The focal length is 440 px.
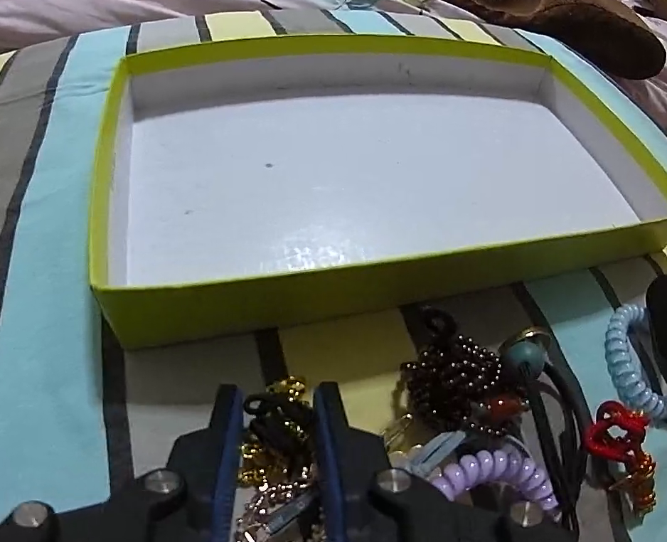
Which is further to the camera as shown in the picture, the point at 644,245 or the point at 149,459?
the point at 644,245

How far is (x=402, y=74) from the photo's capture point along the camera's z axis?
0.795ft

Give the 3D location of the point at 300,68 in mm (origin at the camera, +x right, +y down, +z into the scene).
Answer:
(-16, -111, 222)

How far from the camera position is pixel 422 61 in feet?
0.788

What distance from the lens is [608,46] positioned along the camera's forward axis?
1.546 ft

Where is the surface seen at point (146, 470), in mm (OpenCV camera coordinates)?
(-52, 57, 107)

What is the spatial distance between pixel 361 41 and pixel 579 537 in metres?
0.251

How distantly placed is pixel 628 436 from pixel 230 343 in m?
0.141

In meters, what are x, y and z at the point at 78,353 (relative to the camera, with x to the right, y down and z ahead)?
(-0.083, 0.027, 0.125)

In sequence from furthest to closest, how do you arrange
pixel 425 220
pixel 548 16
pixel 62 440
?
1. pixel 548 16
2. pixel 425 220
3. pixel 62 440

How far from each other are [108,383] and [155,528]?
71mm

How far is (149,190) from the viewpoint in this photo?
0.172m

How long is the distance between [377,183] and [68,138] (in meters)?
0.158

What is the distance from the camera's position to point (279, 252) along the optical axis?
15.9cm

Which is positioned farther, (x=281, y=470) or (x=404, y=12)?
(x=404, y=12)

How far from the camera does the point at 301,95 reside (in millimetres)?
226

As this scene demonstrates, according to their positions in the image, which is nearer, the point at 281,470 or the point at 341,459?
the point at 341,459

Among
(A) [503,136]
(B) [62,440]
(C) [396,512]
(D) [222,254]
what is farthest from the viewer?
(A) [503,136]

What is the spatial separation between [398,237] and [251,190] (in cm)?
6.3

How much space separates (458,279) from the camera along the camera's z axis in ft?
0.480

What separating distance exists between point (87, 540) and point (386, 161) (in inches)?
7.29

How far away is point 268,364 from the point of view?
0.440ft

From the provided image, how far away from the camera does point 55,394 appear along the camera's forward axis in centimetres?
11.4
